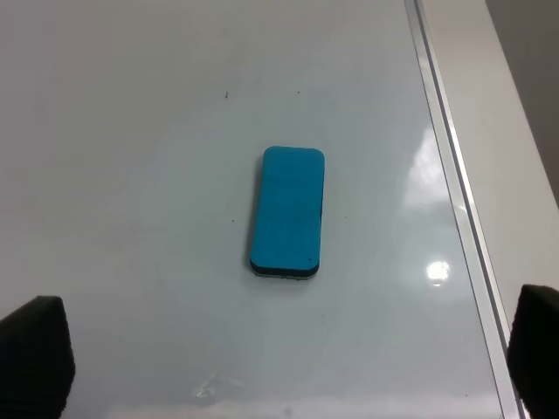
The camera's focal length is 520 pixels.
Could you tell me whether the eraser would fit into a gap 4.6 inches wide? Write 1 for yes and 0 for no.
1
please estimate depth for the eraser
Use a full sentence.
The eraser lies at roughly 15.6 inches from the camera.
